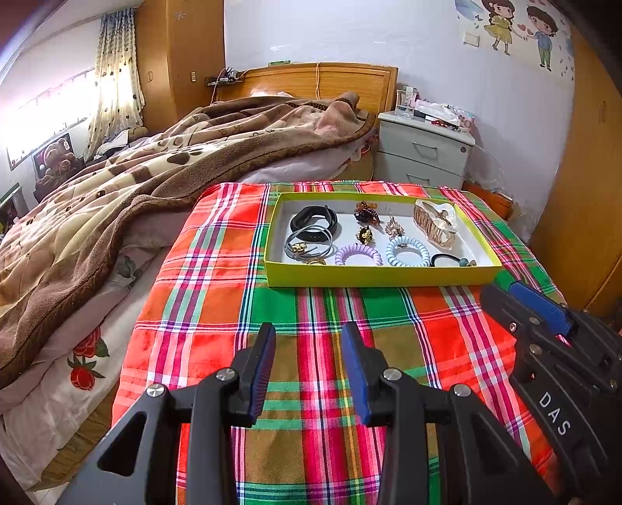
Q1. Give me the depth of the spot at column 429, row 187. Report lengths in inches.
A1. The spot at column 429, row 187 sits about 16.6 inches away.

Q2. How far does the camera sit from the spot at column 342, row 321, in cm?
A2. Depth: 21.2 centimeters.

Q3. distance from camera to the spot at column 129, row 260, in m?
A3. Depth: 0.360 meters.

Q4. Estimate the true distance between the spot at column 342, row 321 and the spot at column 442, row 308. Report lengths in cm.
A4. That's roughly 11.0 centimeters.

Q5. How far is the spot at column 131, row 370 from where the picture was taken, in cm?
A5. Roughly 16.3 centimeters.

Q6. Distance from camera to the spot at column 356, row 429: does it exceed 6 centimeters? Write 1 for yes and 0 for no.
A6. 1

